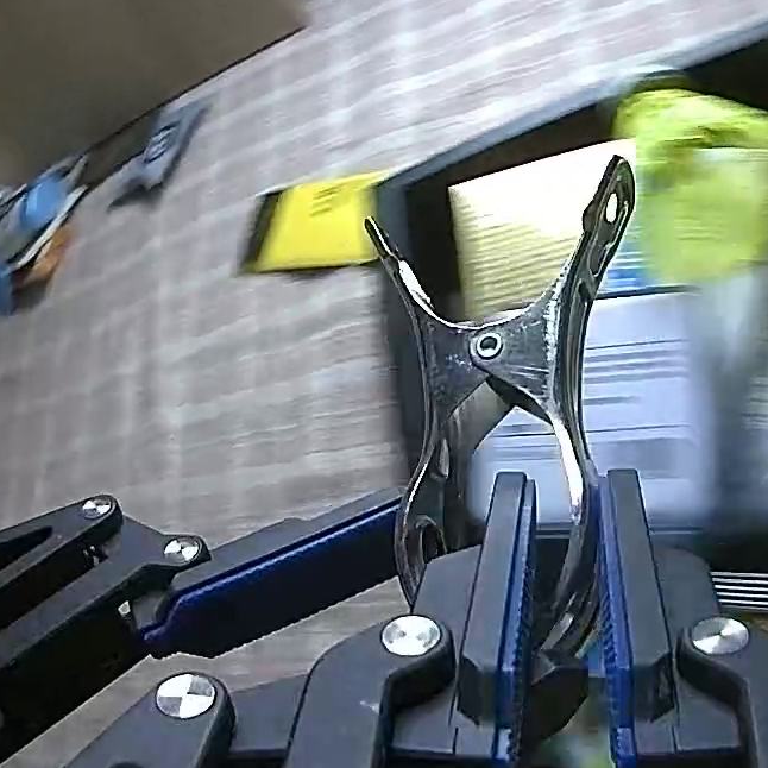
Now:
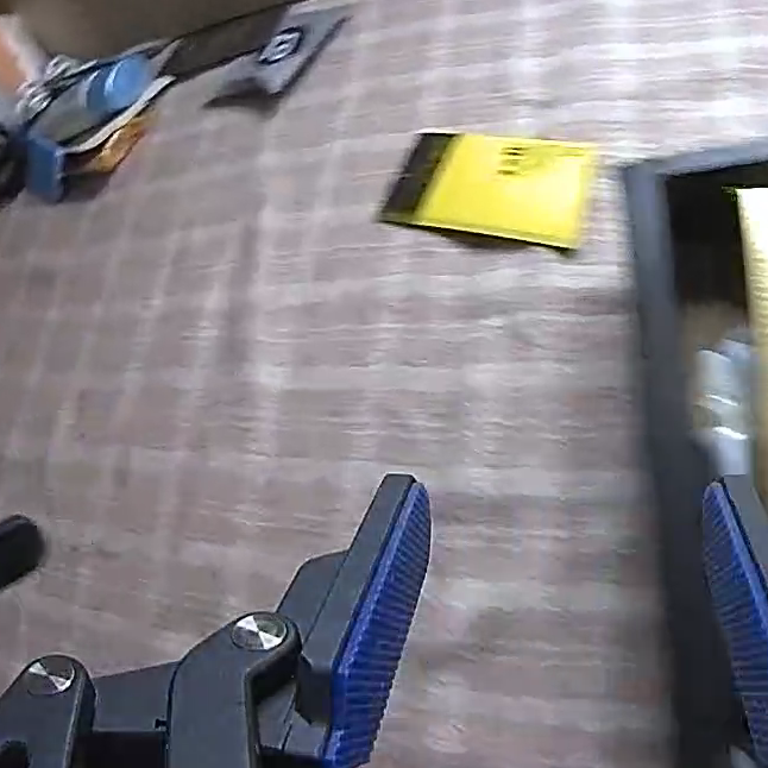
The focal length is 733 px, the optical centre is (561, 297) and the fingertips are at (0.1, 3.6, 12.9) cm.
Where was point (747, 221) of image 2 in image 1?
[457, 210]
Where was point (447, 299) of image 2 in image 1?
[287, 326]
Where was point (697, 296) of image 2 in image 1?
[445, 280]
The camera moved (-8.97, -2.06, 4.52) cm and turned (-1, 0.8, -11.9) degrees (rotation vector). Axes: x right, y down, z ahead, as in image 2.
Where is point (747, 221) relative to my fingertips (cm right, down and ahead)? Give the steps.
Same point in image 1: (457, 210)
Lens distortion: small
Without the rotation = (457, 210) rotated by (1, -0.8, 11.9) degrees = (468, 176)
Disparity in x = 468 − 747 = -279 px
Pixels from centre = 468 − 561 = -93 px
Depth = (focal length × move right − pixels from centre × move ahead) / disparity = (733 × (-8.97) − (-93) × 4.52) / (-279) = (-6575.01 − (-420.36)) / (-279) = -6154.65 / (-279) = 22.1 cm
Right of the camera = (x − centre x) × depth / focal length = (747 − 561) × 22.1 / 733 = 5.6 cm
Down from the camera = (y − centre y) × depth / focal length = (221 − 297) × 22.1 / 733 = -2.3 cm
From the fingertips = (right, down, depth) − fingertips = (5.6, -2.3, 22.1) − (0.1, 3.6, 12.9) = (5.5, -5.9, 9.2) cm
Between the fingers? no
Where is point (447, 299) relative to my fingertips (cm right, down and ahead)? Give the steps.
Same point in image 1: (287, 326)
Lens distortion: too large to triangulate
Depth by eye ≈ 28.7 cm
Right of the camera = (x − centre x) × depth / focal length = (447 − 561) × 28.7 / 733 = -4.5 cm
Down from the camera = (y − centre y) × depth / focal length = (299 − 297) × 28.7 / 733 = 0.1 cm
From the fingertips = (right, down, depth) − fingertips = (-4.5, 0.1, 28.7) − (0.1, 3.6, 12.9) = (-4.6, -3.5, 15.8) cm
Between the fingers? no
